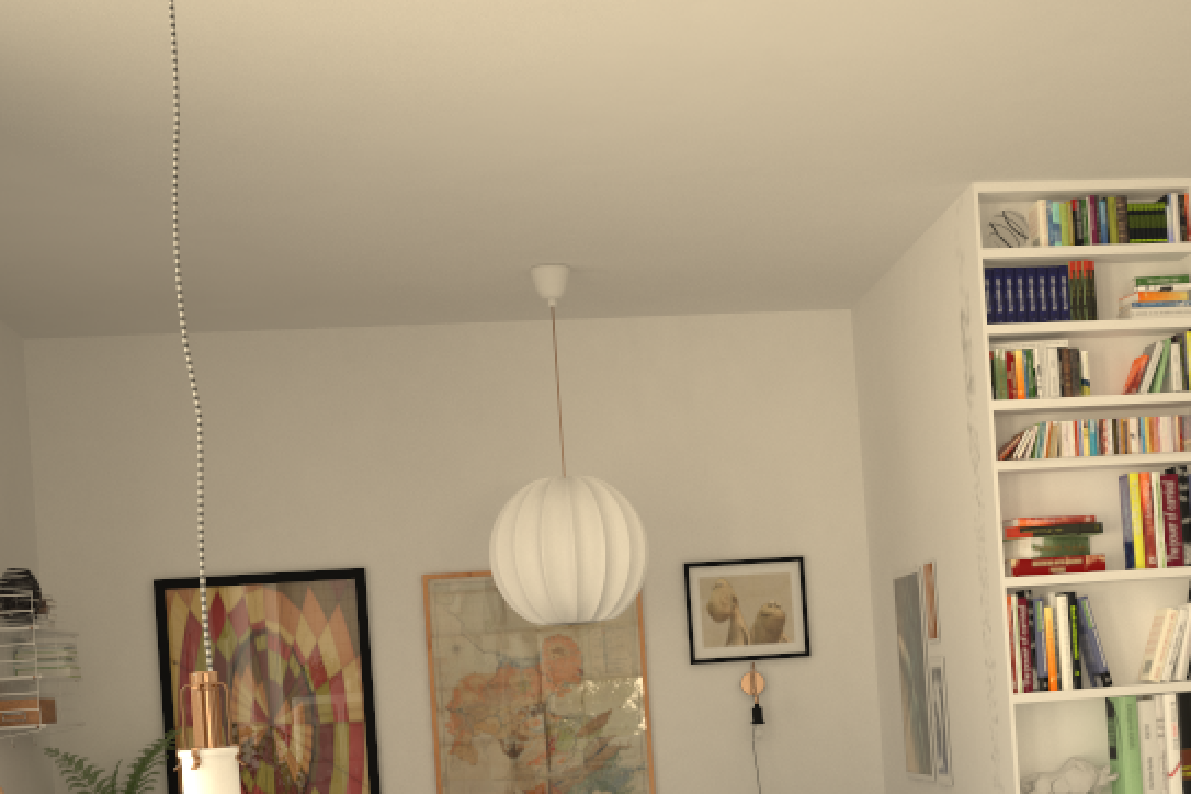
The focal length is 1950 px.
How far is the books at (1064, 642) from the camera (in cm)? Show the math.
Endpoints: (1061, 594), (1068, 689)
Real size ≈ 29.8 cm
Size in pixels = √((1068 − 1061)² + (689 − 594)²) = 95 px
Distance from the camera = focal length × real size / size in pixels = 1950 × 29.8 / 95 = 611.7 cm
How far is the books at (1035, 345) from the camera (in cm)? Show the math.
Endpoints: (990, 347), (1068, 343)
Real size ≈ 24.4 cm
Size in pixels = √((1068 − 990)² + (347 − 343)²) = 78 px
Distance from the camera = focal length × real size / size in pixels = 1950 × 24.4 / 78 = 610.0 cm
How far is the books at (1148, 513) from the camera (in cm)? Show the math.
Endpoints: (1143, 471), (1152, 567)
Real size ≈ 30.4 cm
Size in pixels = √((1152 − 1143)² + (567 − 471)²) = 96 px
Distance from the camera = focal length × real size / size in pixels = 1950 × 30.4 / 96 = 617.5 cm
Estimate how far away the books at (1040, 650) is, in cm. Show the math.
Endpoints: (1039, 599), (1042, 690)
Real size ≈ 28.5 cm
Size in pixels = √((1042 − 1039)² + (690 − 599)²) = 91 px
Distance from the camera = focal length × real size / size in pixels = 1950 × 28.5 / 91 = 610.7 cm
